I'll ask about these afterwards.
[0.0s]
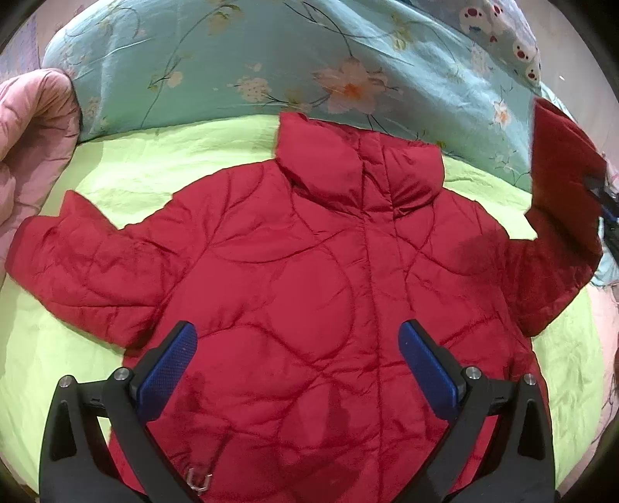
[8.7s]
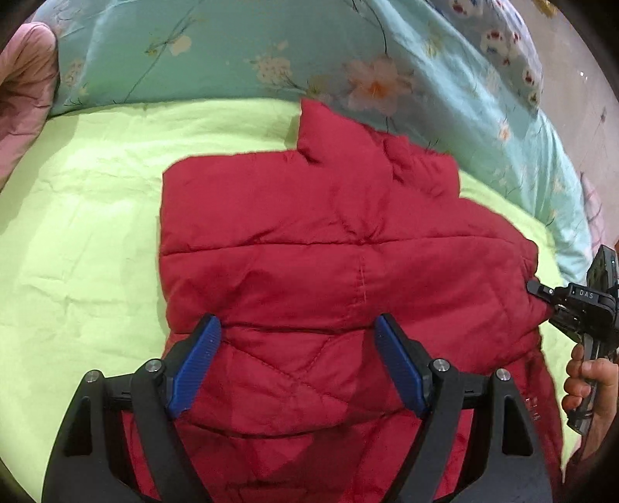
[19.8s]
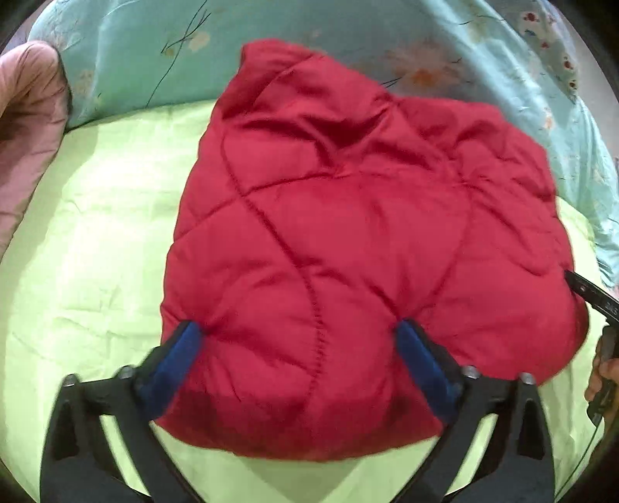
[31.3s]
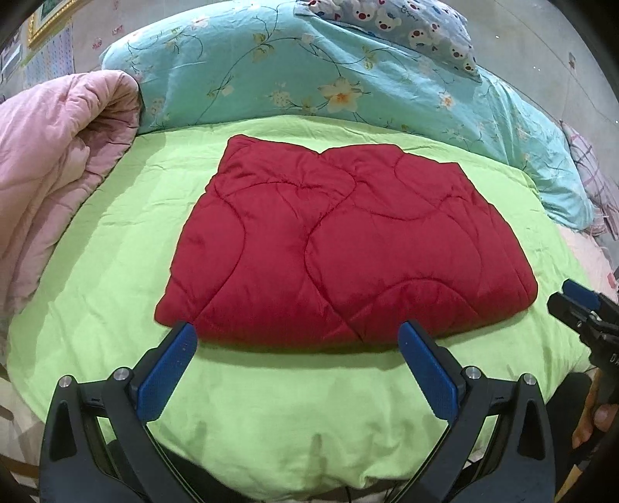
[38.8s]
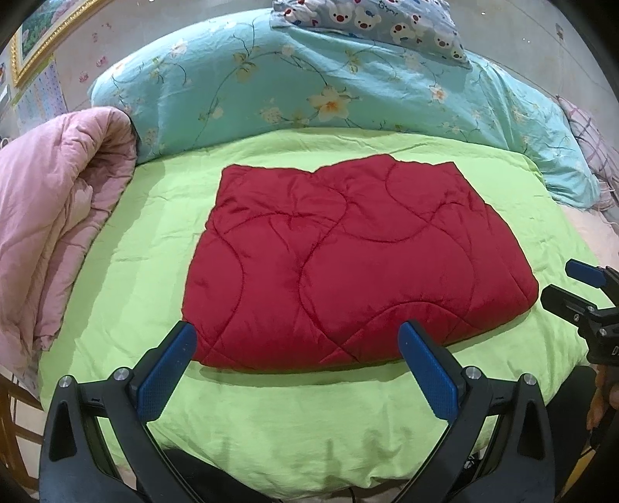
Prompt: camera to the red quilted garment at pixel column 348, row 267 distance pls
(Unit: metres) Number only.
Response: 0.231

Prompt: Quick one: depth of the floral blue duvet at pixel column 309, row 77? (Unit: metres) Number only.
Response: 0.440

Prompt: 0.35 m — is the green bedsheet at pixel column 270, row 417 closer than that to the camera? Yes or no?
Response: yes

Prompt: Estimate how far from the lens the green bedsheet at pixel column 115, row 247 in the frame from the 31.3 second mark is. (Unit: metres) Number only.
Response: 0.297

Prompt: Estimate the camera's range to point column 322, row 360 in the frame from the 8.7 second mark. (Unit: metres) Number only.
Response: 0.131

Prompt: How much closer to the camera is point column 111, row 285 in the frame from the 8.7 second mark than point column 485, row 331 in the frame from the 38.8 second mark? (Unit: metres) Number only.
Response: 0.069

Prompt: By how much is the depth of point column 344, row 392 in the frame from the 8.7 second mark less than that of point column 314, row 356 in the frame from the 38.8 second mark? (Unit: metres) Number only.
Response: 0.085

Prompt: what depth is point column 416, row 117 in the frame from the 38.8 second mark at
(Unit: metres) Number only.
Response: 0.506

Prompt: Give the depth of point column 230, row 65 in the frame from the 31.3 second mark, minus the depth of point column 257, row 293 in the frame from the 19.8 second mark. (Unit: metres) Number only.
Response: 0.303

